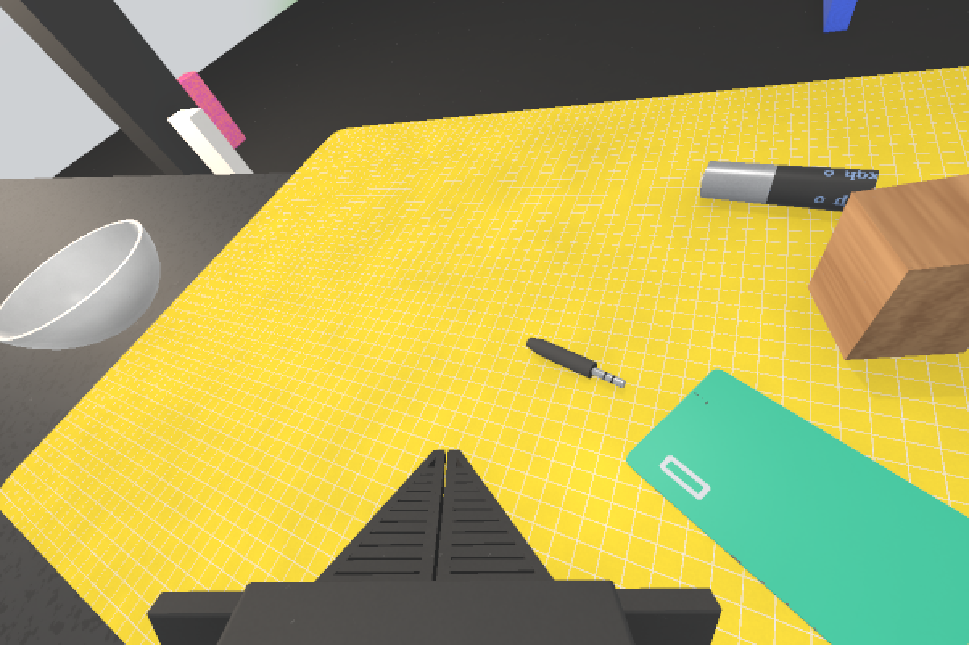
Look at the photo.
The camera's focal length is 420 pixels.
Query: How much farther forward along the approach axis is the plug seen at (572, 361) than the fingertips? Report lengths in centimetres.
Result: about 2.9 centimetres
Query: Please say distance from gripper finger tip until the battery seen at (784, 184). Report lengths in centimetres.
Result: about 19.4 centimetres
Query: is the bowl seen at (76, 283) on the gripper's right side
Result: no
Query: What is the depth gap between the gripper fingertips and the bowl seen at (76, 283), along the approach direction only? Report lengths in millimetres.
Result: about 203 millimetres
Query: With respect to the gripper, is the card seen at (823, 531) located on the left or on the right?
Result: right
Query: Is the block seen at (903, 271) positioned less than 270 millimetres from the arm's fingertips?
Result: yes
